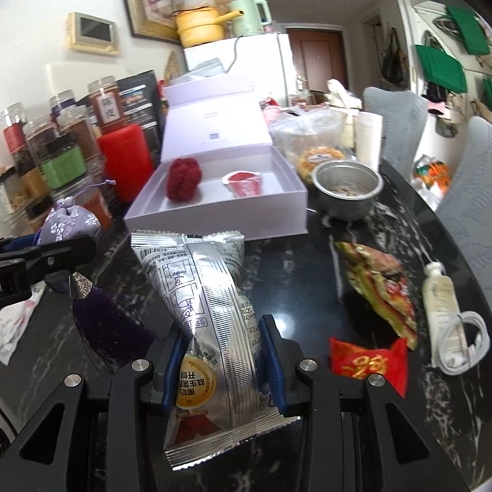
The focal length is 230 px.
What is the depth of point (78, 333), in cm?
21.5
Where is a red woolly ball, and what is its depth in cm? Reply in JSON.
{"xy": [184, 178], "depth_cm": 35.2}
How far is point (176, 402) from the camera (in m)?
0.075
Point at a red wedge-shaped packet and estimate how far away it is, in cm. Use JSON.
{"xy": [242, 182], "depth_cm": 38.4}
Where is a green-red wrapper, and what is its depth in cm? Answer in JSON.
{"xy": [380, 291], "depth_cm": 14.1}
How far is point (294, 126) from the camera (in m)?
0.365
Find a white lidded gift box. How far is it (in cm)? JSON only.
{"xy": [221, 223], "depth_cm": 27.0}
